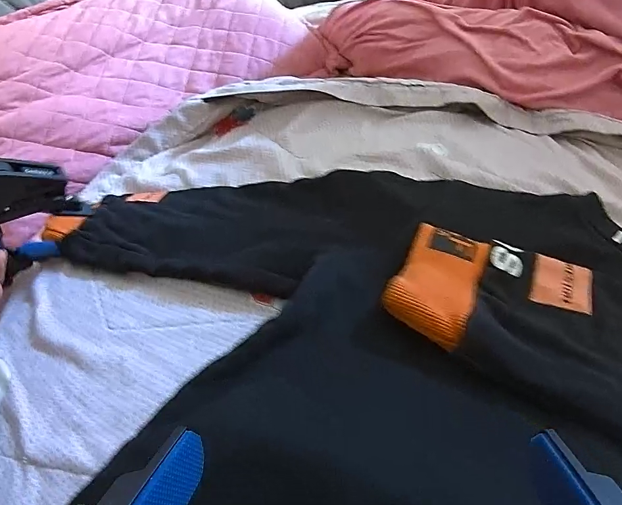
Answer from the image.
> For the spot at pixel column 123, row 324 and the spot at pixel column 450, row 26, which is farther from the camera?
The spot at pixel column 450, row 26
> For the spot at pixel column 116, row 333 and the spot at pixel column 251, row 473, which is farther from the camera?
The spot at pixel column 116, row 333
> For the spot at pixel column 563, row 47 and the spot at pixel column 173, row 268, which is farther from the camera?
The spot at pixel column 563, row 47
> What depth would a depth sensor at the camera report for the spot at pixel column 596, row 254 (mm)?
245 millimetres
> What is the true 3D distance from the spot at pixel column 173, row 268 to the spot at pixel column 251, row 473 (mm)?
182 millimetres
